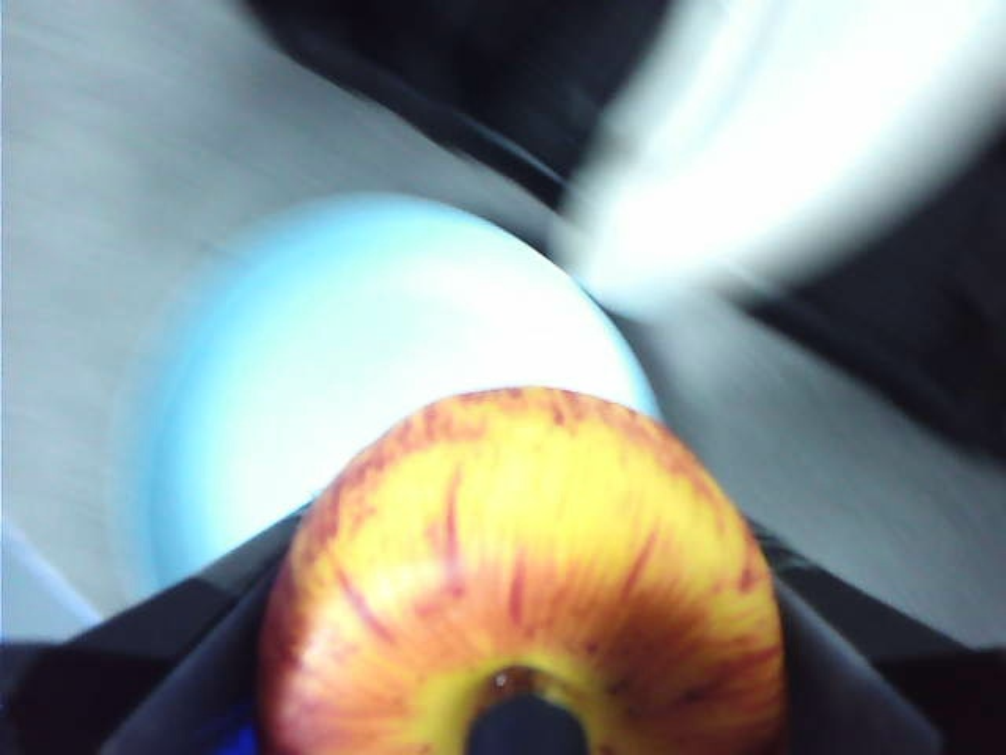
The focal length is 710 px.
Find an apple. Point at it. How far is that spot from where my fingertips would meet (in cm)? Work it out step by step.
Where the fingertips would meet: pixel (514, 511), depth ~ 13.4 cm
Apple: pixel (528, 541), depth ~ 7.1 cm
Forward = object depth - fingertip depth = 7.1 - 13.4 = -6.3 cm
Right of the fingertips ~ 0.1 cm
Down from the fingertips ~ -0.9 cm
Total distance = sqrt(forward**2 + right**2 + down**2) = sqrt((-6.3)**2 + 0.1**2 + (-0.9)**2) = 6.4 cm
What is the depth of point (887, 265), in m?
0.26
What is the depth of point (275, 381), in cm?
29.0
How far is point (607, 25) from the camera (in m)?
0.28
